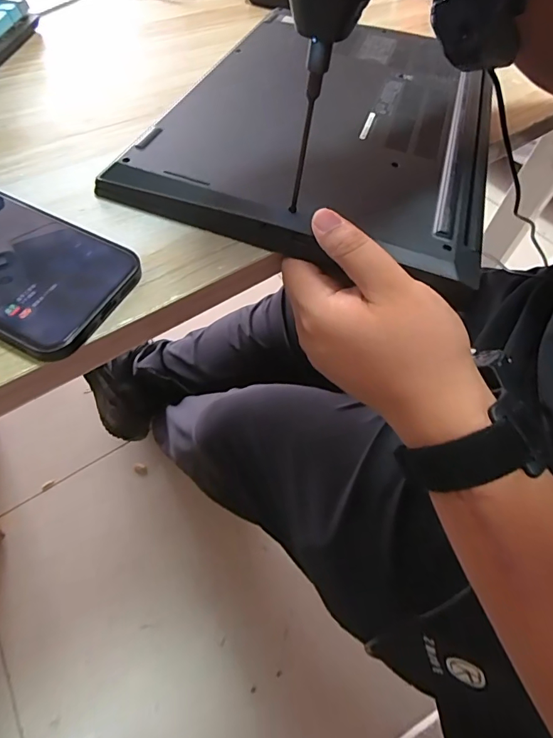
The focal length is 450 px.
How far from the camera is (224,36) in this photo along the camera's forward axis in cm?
39.4

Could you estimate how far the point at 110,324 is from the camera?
229 millimetres

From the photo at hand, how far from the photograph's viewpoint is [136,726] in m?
0.756

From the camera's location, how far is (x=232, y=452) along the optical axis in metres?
0.459

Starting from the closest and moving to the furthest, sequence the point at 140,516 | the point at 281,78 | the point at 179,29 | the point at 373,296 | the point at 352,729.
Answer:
the point at 373,296
the point at 281,78
the point at 179,29
the point at 352,729
the point at 140,516

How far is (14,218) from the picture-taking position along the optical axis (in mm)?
239

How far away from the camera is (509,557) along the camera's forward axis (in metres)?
0.229

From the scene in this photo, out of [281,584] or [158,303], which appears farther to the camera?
[281,584]

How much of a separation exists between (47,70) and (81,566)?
2.503ft

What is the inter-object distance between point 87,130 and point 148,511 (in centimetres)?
71.6

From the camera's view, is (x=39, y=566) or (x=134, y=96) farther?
(x=39, y=566)

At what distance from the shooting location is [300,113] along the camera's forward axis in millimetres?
289

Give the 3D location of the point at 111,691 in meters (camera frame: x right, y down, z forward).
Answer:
(-0.239, 0.432, 0.765)

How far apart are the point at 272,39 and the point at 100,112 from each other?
6.84 inches

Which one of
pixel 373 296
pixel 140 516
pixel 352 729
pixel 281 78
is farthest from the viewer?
pixel 140 516

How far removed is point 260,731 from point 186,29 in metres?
0.921

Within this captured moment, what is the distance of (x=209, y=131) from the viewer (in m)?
0.278

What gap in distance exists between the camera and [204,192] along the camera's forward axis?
0.251 m

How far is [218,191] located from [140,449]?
0.753 m

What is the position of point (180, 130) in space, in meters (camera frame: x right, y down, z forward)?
(-0.067, -0.168, 0.276)

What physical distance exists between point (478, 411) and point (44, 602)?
32.08 inches

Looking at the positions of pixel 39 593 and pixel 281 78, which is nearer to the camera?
pixel 281 78

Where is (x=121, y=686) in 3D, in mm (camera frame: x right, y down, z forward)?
(-226, 428, 769)
